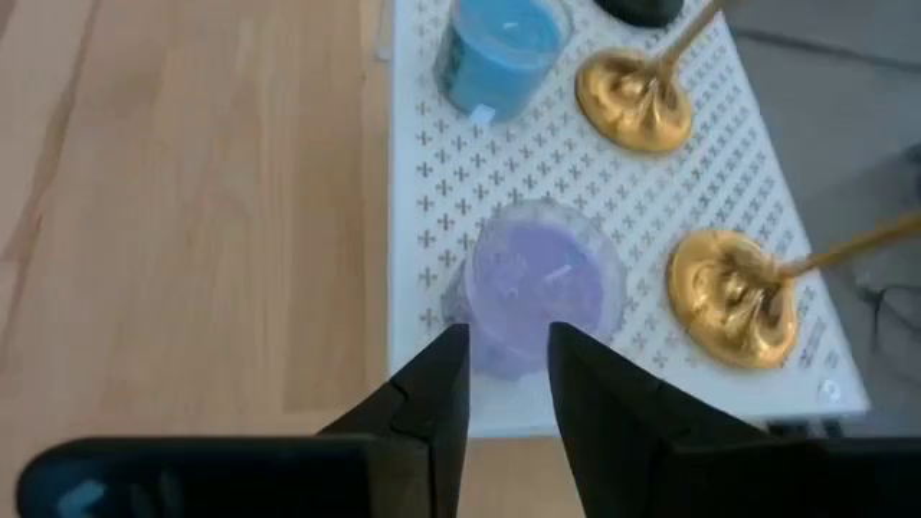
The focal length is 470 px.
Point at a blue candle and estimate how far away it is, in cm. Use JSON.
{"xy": [507, 35], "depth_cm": 18.7}
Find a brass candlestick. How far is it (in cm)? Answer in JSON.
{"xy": [730, 282], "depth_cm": 19.9}
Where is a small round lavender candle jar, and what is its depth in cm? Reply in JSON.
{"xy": [541, 272], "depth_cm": 14.5}
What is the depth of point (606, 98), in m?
0.230
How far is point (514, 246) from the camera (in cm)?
14.6
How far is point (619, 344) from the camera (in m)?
0.188
